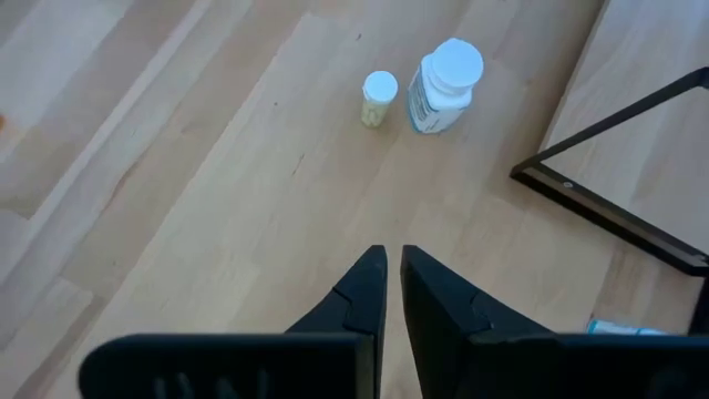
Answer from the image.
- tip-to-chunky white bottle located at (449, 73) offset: right: 0.058 m / up: 0.054 m / forward: 0.187 m
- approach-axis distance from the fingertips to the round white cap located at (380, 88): 0.199 m
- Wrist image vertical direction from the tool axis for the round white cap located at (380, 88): up
